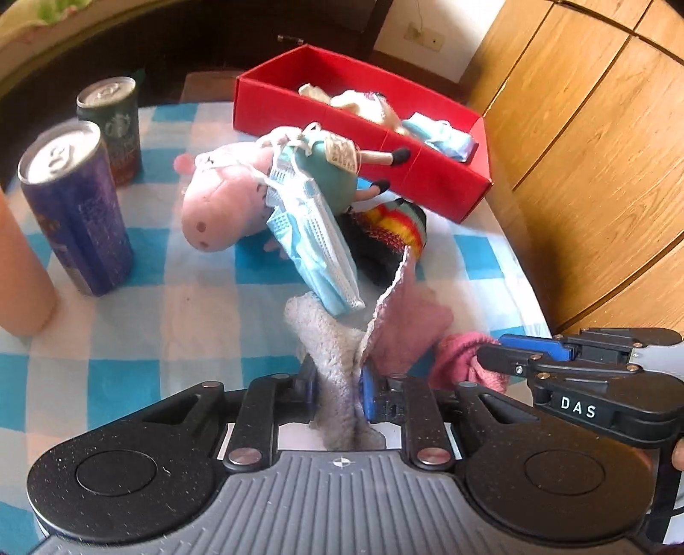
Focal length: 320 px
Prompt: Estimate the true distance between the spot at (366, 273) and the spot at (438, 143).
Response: 20.4 cm.

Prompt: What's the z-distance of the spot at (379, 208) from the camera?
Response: 26.8 cm.

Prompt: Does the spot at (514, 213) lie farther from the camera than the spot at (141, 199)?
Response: Yes.

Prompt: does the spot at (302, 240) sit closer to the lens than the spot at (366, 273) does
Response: Yes.

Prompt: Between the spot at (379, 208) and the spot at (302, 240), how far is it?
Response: 12.0 cm.

